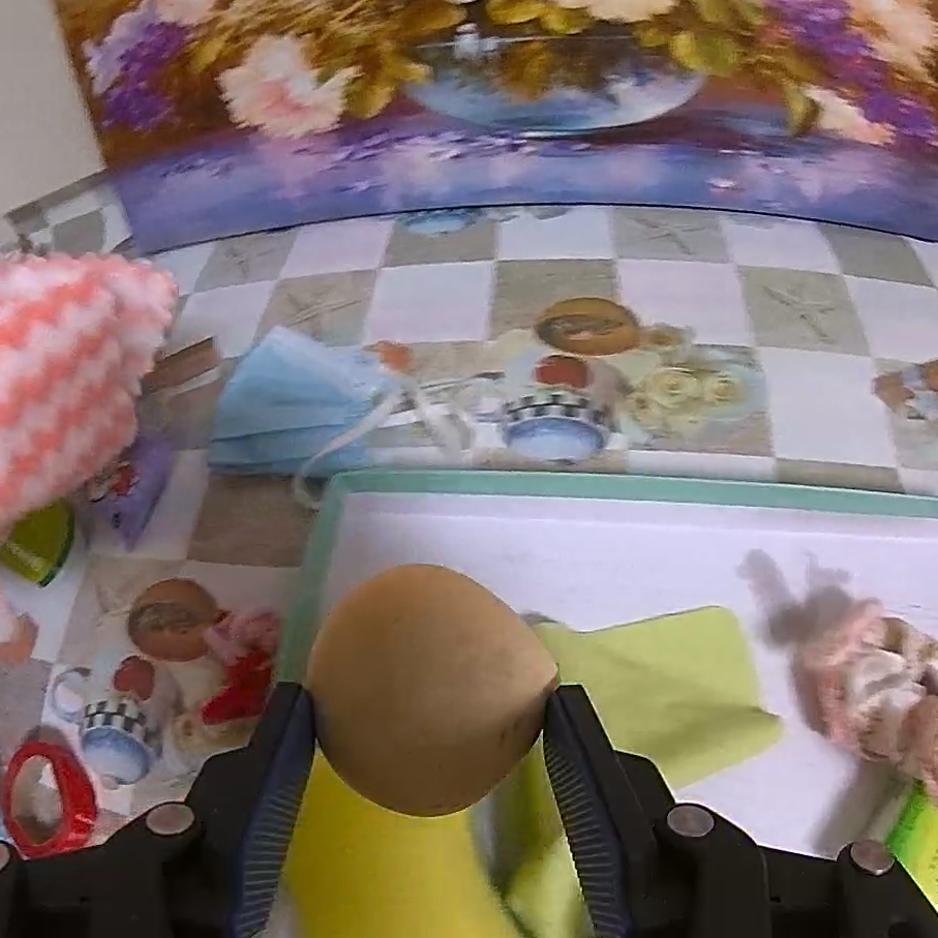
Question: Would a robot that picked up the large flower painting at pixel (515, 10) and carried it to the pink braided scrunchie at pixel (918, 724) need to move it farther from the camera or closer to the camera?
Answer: closer

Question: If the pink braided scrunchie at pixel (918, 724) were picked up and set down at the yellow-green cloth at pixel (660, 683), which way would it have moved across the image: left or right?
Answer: left

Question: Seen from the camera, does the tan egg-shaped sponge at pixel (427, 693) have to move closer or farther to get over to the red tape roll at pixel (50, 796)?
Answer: farther

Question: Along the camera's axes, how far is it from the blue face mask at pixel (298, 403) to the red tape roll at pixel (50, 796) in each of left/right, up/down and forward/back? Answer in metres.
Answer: 0.121 metres left, 0.184 metres down and 0.035 metres back

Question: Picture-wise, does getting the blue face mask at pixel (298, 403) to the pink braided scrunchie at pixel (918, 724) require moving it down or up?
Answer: down

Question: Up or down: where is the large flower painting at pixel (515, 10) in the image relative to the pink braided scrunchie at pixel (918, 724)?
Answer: up

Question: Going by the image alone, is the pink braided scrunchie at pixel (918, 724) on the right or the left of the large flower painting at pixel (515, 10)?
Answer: right

